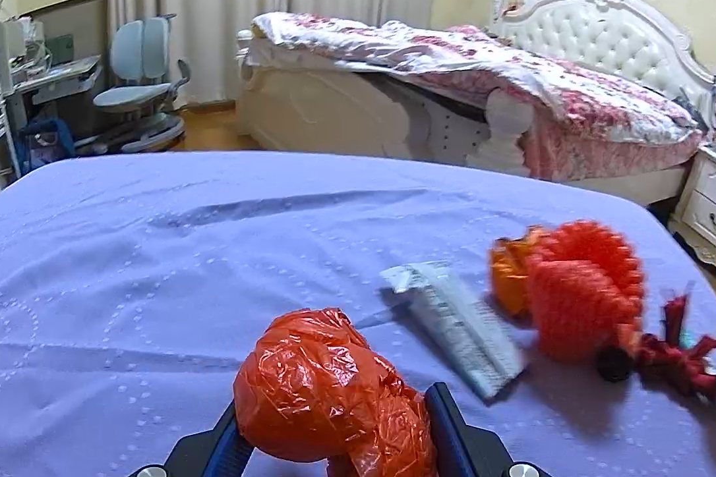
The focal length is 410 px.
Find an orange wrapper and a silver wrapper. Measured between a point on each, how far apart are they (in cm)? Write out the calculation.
Orange wrapper: pixel (506, 277), depth: about 21.5 cm
Silver wrapper: pixel (450, 327), depth: about 19.2 cm
Difference across the image: about 4.8 cm
Depth difference = 21.5 - 19.2 = 2.3 cm
Total distance = sqrt(difference across the image^2 + depth difference^2) = sqrt(4.8^2 + 2.3^2) = 5.3 cm
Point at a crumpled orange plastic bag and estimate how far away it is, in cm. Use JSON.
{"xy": [335, 416], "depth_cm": 9.1}
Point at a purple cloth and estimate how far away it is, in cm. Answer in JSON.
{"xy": [72, 317], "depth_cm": 20.0}
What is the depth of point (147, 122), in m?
2.048
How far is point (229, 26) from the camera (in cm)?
217.4
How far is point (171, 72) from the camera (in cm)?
207.6
